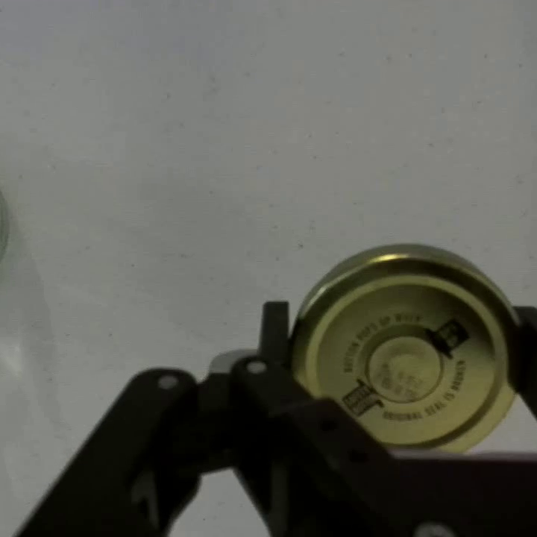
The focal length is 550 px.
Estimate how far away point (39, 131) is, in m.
0.231
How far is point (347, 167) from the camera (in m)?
0.234
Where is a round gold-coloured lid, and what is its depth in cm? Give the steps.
Location: (405, 325)
Edges: (321, 281), (507, 409)
Size in pixels = sqrt((507 - 321)**2 + (409 - 281)**2) = 226 px
True size ~ 6.2 cm
Depth = focal length * true size / size in pixels = 550 * 6.2 / 226 = 15.1 cm
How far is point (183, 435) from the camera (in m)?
0.108
